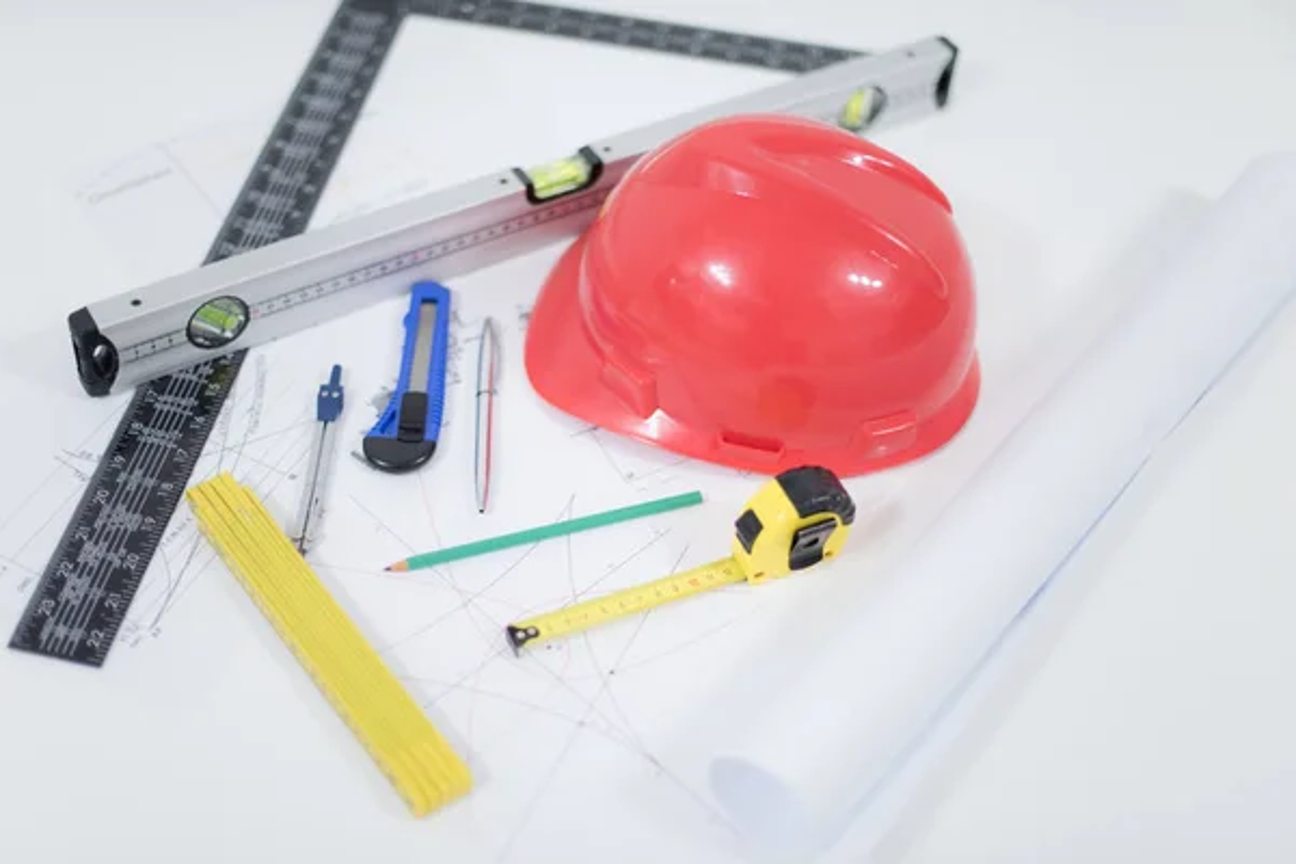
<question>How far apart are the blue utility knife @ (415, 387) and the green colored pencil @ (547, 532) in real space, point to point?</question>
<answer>12.7 cm</answer>
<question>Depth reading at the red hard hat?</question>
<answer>105.4 cm</answer>
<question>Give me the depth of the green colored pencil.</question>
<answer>108.1 cm</answer>
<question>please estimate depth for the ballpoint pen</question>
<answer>113.4 cm</answer>
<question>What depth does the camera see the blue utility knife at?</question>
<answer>113.8 cm</answer>
